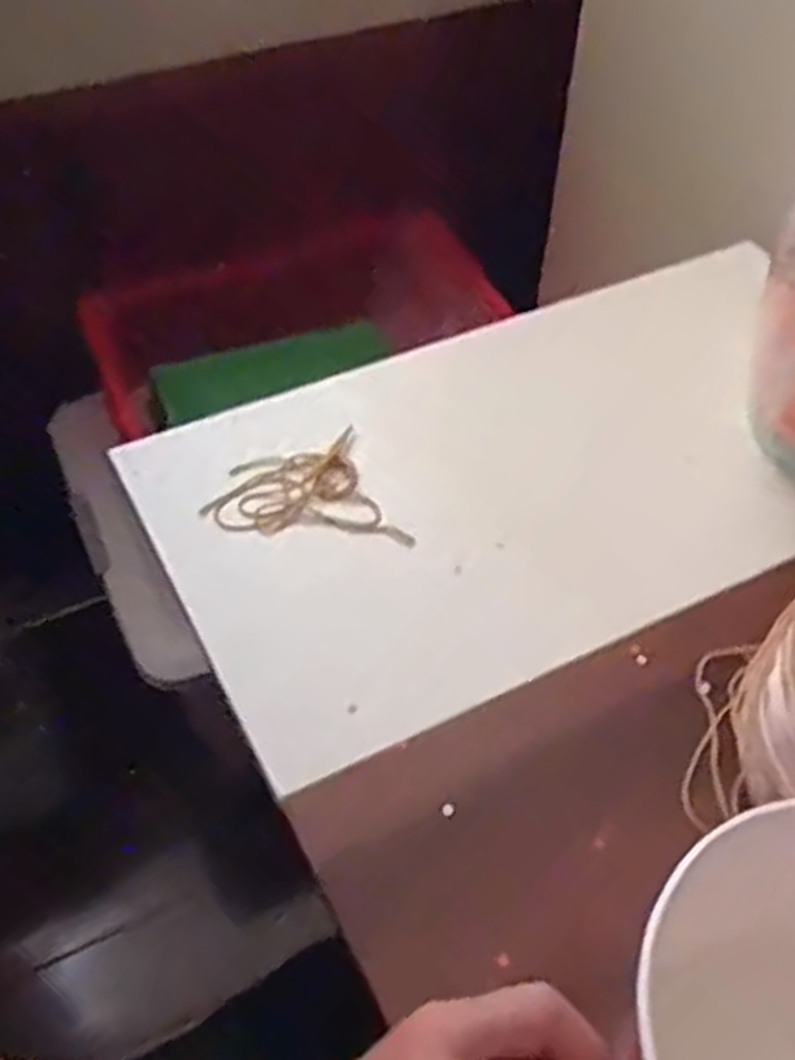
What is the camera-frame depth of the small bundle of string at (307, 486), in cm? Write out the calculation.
Edges: (199, 515), (410, 534)
Real size parallel to the image plane ≈ 13.7 cm
Size in the image = sqrt((410 - 199)^2 + (534 - 515)^2) = 212 px
Focal length ≈ 980 px
Distance = focal length * real size / size in the image = 980 * 13.7 / 212 = 63.3 cm
